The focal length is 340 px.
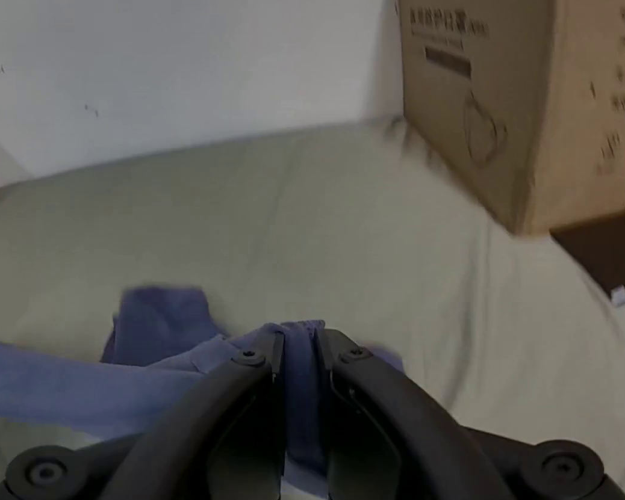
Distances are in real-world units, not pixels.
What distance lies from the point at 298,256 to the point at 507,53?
1.361 feet

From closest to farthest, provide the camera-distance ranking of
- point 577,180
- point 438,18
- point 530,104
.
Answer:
point 530,104 < point 577,180 < point 438,18

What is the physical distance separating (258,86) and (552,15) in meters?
0.745

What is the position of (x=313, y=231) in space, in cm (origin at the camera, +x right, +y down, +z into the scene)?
(0.1, -2.7, 52.1)

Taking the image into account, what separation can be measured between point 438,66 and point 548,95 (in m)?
0.359

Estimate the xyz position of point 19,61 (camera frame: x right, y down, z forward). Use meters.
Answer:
(-0.952, -0.553, 0.705)

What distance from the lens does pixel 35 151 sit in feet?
3.015

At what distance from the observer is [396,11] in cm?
71.7

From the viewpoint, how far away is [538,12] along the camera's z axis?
276 mm

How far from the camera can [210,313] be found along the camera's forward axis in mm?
412

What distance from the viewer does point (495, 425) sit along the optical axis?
26.4 cm

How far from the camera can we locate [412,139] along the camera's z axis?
761 millimetres

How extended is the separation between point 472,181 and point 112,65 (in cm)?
97.3

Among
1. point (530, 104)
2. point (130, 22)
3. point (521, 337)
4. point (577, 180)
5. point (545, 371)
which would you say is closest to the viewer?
point (545, 371)

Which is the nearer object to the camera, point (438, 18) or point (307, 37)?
point (438, 18)

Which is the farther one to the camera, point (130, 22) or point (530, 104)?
point (130, 22)

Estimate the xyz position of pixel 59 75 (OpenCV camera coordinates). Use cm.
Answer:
(-78.4, -49.8, 76.2)

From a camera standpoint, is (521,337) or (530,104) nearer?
(521,337)

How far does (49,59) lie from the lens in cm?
72.2

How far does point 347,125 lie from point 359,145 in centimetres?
14.9

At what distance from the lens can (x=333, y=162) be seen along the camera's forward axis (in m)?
0.700

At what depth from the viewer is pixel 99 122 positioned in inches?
34.44

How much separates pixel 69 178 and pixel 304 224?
2.556 ft
